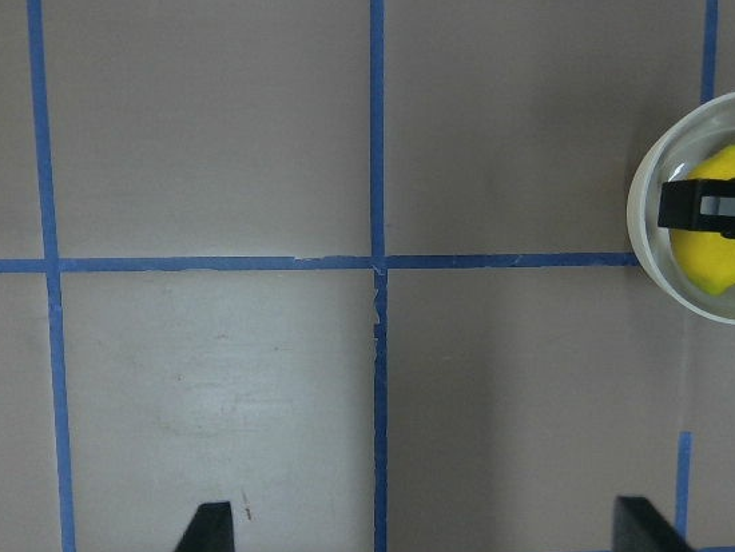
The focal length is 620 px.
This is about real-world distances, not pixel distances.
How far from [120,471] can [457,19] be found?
418 mm

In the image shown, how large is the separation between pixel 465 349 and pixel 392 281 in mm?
77

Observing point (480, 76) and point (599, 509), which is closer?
point (480, 76)

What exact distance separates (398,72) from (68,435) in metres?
0.365

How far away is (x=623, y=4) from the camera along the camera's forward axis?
1.462 feet

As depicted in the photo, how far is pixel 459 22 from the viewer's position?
1.455 ft

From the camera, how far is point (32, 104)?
1.448ft

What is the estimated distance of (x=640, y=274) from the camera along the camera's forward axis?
0.467 metres

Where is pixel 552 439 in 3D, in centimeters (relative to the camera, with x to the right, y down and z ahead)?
(14.4, 12.7, 47.9)

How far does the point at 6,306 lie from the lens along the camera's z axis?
45.6cm

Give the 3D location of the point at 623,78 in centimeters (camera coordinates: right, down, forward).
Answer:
(18.7, -14.4, 45.1)

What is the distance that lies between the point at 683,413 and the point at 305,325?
30.3 centimetres

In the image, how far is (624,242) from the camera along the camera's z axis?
18.26 inches

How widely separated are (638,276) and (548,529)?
8.34 inches

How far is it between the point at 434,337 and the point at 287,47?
0.775 ft

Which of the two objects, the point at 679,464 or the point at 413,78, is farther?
the point at 679,464

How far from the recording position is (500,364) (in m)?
0.471

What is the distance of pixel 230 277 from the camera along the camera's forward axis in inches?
18.03

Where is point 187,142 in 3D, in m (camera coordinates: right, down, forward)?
(-0.129, -0.096, 0.447)

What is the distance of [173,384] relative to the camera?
46.5cm
